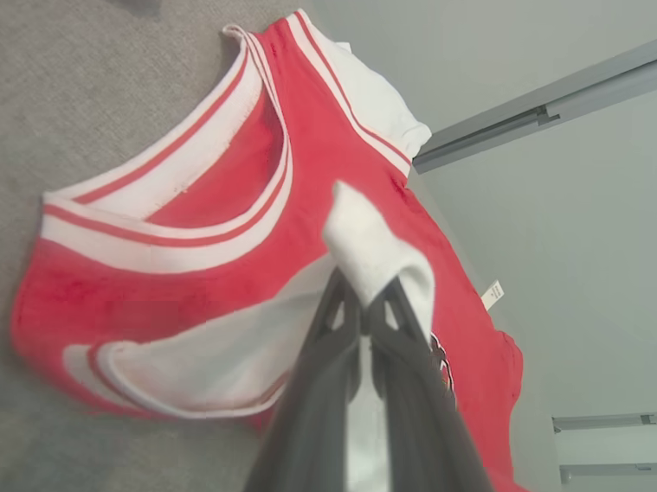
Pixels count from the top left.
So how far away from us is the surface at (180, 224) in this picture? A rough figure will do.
approx. 18 centimetres

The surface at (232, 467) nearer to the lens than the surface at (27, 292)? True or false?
false

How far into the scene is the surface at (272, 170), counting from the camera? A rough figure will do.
approx. 23 centimetres

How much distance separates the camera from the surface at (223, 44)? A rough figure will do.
approx. 23 centimetres

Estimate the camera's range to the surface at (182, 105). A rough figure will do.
approx. 20 centimetres

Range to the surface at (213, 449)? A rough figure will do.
approx. 18 centimetres

